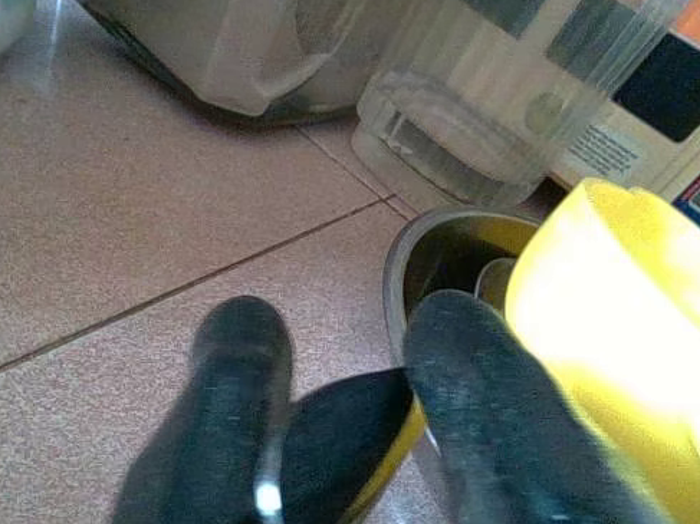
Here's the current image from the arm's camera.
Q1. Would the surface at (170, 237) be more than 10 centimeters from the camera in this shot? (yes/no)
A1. yes

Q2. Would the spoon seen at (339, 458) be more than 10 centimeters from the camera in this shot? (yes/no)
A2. no

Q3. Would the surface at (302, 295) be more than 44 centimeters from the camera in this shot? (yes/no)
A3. no

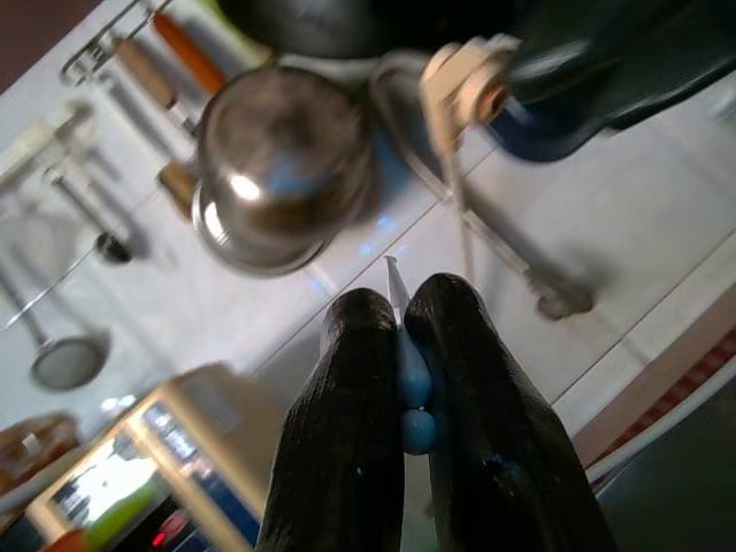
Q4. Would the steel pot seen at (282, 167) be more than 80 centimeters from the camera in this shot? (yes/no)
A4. no

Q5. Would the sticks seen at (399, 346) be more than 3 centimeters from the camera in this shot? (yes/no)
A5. yes

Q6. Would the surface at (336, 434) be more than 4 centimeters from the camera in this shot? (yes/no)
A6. yes

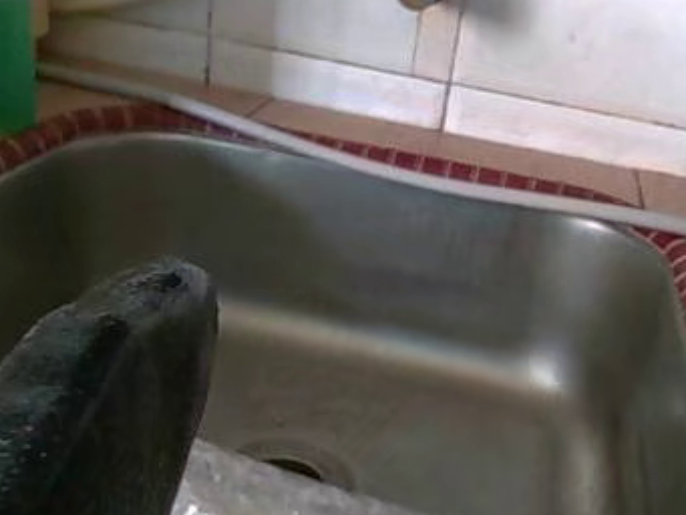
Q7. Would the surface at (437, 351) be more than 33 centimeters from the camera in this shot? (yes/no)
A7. yes

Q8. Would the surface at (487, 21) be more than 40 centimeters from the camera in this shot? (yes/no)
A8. yes

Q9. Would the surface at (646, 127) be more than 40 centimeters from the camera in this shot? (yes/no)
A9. yes

